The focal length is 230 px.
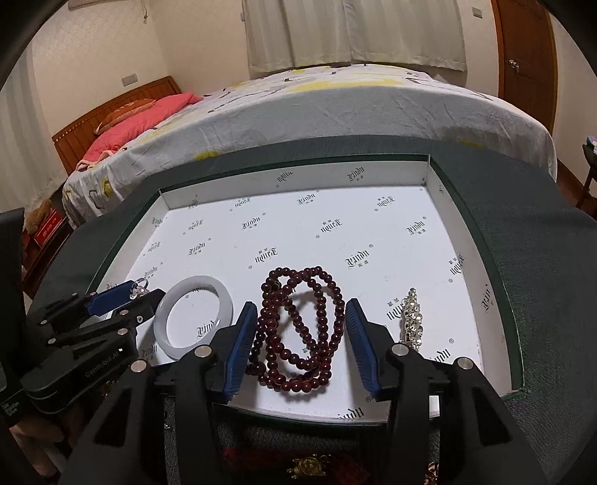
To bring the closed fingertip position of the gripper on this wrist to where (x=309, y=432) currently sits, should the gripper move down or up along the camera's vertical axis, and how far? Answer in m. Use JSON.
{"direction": "down", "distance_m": 0.058}

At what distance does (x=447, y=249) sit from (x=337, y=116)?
12.96 inches

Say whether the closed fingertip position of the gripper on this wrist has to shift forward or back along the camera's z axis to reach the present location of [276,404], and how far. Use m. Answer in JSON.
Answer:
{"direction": "back", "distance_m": 0.026}

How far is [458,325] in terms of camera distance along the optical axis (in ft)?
0.363

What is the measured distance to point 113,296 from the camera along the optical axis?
14.5cm

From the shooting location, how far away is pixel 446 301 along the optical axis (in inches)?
4.86

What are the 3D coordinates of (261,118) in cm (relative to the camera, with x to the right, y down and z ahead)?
(-8.2, -26.7, 40.2)

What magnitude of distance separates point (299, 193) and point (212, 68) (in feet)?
6.794

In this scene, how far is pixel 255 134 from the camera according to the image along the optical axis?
423mm

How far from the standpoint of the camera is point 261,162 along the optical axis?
350 mm

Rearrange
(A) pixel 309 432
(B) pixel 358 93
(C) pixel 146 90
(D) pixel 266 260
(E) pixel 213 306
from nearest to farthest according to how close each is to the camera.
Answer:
(A) pixel 309 432, (E) pixel 213 306, (D) pixel 266 260, (B) pixel 358 93, (C) pixel 146 90

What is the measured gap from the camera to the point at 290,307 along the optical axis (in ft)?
0.460

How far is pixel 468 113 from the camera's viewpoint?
281 millimetres

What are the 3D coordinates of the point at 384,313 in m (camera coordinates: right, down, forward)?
(0.050, 0.039, 0.129)

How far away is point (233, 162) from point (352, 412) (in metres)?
0.402

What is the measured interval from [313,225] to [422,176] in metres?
0.123

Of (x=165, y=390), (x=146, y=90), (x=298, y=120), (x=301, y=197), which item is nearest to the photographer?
(x=165, y=390)

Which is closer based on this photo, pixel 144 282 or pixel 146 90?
pixel 144 282

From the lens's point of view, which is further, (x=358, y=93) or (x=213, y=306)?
(x=358, y=93)

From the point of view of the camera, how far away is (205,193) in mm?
252

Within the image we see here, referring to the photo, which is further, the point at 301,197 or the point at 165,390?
the point at 301,197

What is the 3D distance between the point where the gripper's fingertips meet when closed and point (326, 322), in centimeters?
1.5

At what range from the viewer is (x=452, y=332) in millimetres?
109

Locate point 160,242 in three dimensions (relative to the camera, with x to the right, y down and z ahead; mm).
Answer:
(-163, -9, 228)

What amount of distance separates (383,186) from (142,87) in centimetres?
215.4

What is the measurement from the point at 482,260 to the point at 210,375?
15.4cm

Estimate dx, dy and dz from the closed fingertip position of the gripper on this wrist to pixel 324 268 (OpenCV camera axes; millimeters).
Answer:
(15, -24, 33)
